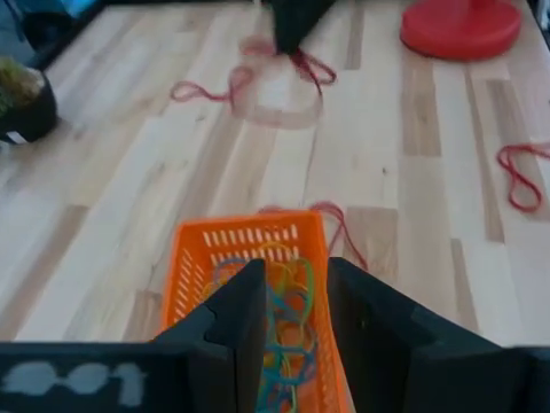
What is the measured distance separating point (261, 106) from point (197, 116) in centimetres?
8.2

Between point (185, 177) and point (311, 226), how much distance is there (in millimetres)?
175

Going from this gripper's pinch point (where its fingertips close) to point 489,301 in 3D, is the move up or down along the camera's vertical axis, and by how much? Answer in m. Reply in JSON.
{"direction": "down", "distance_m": 0.053}

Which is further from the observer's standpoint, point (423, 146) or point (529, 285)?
point (423, 146)

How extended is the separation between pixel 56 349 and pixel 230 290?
0.048 m

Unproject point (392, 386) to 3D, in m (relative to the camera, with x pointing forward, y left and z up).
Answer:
(0.067, -0.021, -0.032)

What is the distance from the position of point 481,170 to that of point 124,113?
1.416ft

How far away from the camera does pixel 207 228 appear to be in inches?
11.53

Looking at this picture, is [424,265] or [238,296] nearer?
[238,296]

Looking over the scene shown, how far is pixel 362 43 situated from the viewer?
0.536m

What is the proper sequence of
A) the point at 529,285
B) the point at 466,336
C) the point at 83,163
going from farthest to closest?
the point at 83,163, the point at 529,285, the point at 466,336

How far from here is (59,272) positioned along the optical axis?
1.127ft

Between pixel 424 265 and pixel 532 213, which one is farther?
pixel 532 213

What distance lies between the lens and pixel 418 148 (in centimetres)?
39.4

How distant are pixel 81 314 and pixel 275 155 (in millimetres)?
244

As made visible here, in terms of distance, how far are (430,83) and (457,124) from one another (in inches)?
3.20

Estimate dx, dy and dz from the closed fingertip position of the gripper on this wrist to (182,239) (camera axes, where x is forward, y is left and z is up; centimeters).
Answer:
(17.8, 7.9, -0.5)

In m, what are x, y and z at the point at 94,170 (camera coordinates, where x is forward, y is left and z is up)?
(0.427, 0.211, 0.042)

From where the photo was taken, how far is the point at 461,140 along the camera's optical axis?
39.5 cm

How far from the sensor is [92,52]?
1.986 feet

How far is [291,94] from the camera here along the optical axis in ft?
1.560

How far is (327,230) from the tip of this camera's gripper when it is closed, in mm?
237

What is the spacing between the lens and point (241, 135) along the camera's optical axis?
43.6 cm

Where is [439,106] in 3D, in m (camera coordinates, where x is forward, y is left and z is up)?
(0.433, -0.190, 0.116)

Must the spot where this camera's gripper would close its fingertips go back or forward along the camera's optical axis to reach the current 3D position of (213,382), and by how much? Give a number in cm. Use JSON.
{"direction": "back", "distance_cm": 6.9}

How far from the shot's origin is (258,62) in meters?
0.532

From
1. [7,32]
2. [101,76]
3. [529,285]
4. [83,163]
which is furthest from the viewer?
[7,32]
